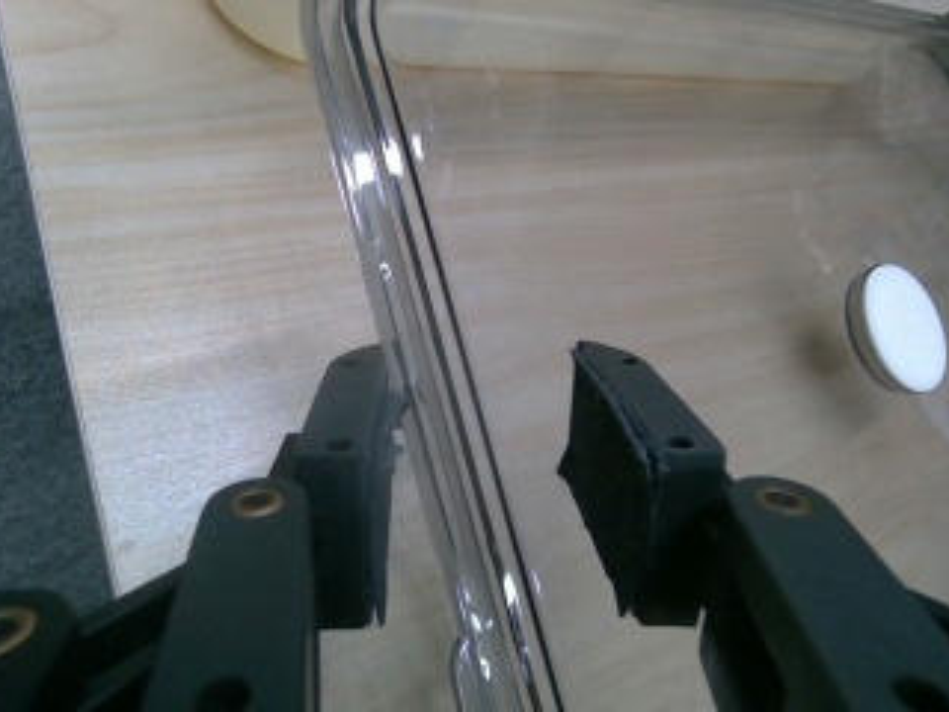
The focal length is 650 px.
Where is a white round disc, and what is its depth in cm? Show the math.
Position in the image: (894, 318)
Edges: (872, 268), (921, 392)
Size in pixels = √((921 − 872)² + (392 − 268)²) = 133 px
Physical size ≈ 3.7 cm
Depth = focal length × physical size / size in pixels = 650 × 3.7 / 133 = 18.1 cm
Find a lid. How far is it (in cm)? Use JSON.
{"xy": [642, 170], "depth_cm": 19.3}
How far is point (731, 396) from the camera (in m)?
0.167
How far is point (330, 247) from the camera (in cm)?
13.8
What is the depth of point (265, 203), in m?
0.136
